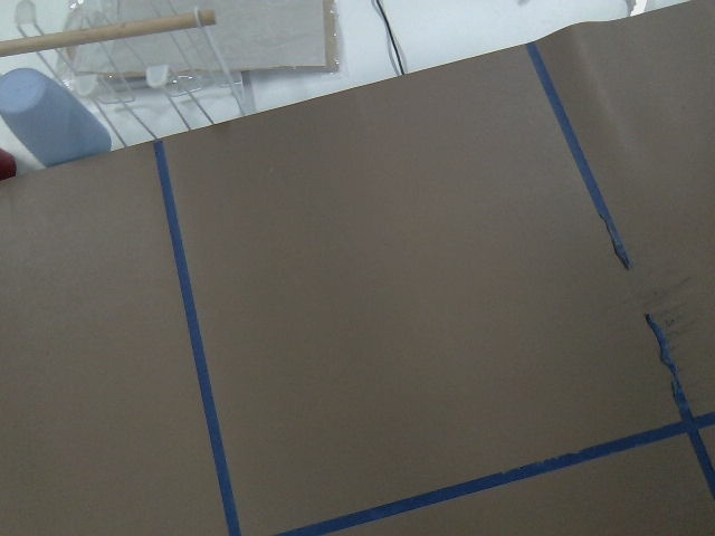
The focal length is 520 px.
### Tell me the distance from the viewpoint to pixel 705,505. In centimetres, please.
43.2 centimetres

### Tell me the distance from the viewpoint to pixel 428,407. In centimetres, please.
46.0 centimetres

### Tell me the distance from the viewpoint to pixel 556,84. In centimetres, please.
53.0 centimetres

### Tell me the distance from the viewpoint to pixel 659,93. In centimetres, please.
52.4 centimetres

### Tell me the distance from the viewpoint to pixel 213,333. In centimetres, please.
48.3 centimetres

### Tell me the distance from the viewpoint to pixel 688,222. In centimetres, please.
49.1 centimetres

